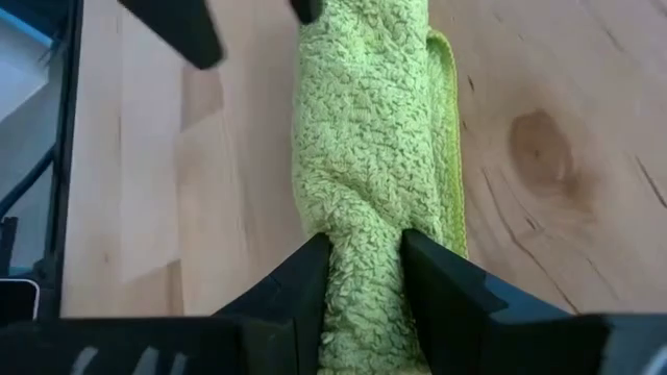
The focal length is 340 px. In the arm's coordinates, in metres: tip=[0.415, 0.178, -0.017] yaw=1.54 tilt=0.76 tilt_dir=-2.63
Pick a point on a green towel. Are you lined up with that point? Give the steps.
Green towel: at (378, 188)
Going straight down, the gripper lands at: (370, 245)
Offset right in the image ≈ 0.007 m
Offset up in the image ≈ 0.015 m
Image right, in the arm's axes = (cos(yaw), sin(yaw)) = (cos(1.54), sin(1.54)) = (0.031, 1.000)
Image up, in the arm's axes = (-sin(yaw), cos(yaw)) = (-1.000, 0.031)
Move = offset right × image right + offset up × image up = 0.007 × (0.031, 1.000) + 0.015 × (-1.000, 0.031) = (-0.015, 0.007) m
Goal = tip + move = (0.415, 0.178) + (-0.015, 0.007) = (0.400, 0.185) m
Length of the move = √((-0.015)² + 0.007²) = 0.017 m
Lined up (within 0.02 m)? 0.017 < 0.02, so yes
